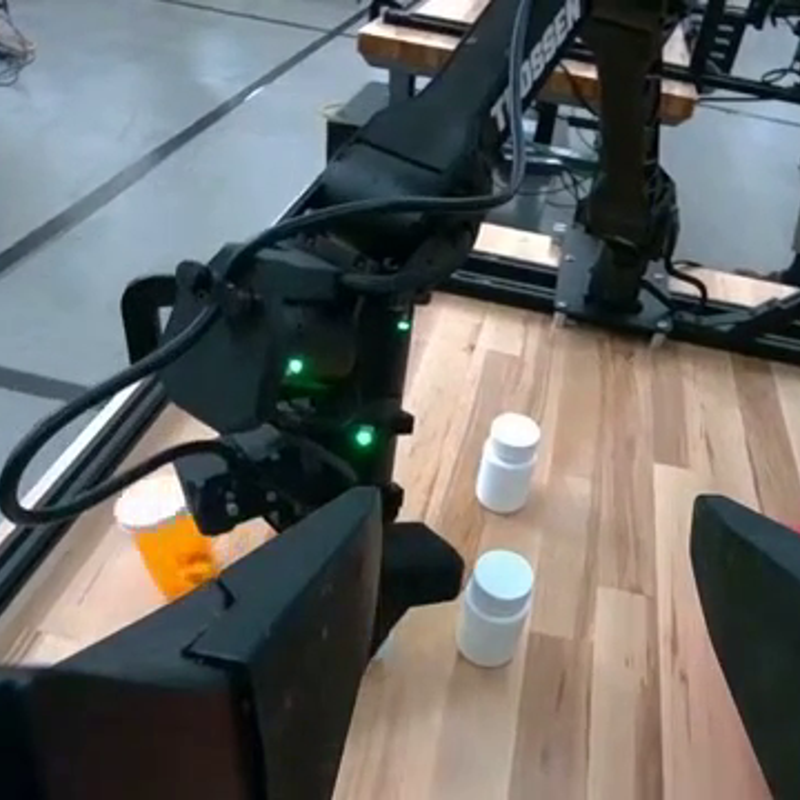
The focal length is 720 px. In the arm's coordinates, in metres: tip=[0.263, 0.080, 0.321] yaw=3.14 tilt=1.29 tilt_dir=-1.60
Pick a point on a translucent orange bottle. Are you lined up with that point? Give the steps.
Translucent orange bottle: at (154, 518)
Going straight down, the gripper lands: below the picture
Gap right in the picture ~ -0.174 m
Gap up in the picture ~ 0.216 m
Picture right, in the arm's axes = (cos(yaw), sin(yaw)) = (cos(3.14), sin(3.14)) = (-1.000, 0.002)
Picture up, in the arm's axes = (-sin(yaw), cos(yaw)) = (-0.002, -1.000)
Move = gap right * picture right + gap up * picture up = -0.174 * (-1.000, 0.002) + 0.216 * (-0.002, -1.000) = (0.174, -0.216) m
Target = tip + move = (0.263, 0.080) + (0.174, -0.216) = (0.437, -0.136) m
Length of the move = sqrt(0.174**2 + (-0.216)**2) = 0.277 m
Lined up (within 0.02 m)? 0.277 >= 0.02, so no
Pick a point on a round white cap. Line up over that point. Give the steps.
Round white cap: at (501, 587)
Going straight down, the gripper lands: below the picture
Gap right in the picture ~ 0.026 m
Gap up in the picture ~ 0.197 m
Picture right, in the arm's axes = (cos(yaw), sin(yaw)) = (cos(3.14), sin(3.14)) = (-1.000, 0.002)
Picture up, in the arm's axes = (-sin(yaw), cos(yaw)) = (-0.002, -1.000)
Move = gap right * picture right + gap up * picture up = 0.026 * (-1.000, 0.002) + 0.197 * (-0.002, -1.000) = (-0.026, -0.197) m
Target = tip + move = (0.263, 0.080) + (-0.026, -0.197) = (0.237, -0.117) m
Length of the move = sqrt((-0.026)**2 + (-0.197)**2) = 0.199 m
Lined up before the move (within 0.02 m)? 0.199 >= 0.02, so no
